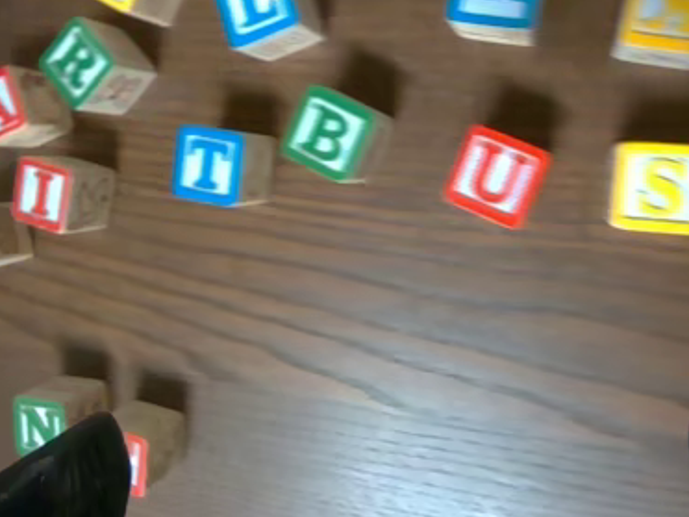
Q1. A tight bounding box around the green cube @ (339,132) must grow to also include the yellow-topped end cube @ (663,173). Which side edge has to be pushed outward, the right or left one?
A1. right

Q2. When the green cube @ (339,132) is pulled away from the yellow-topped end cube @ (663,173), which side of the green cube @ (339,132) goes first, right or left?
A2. left

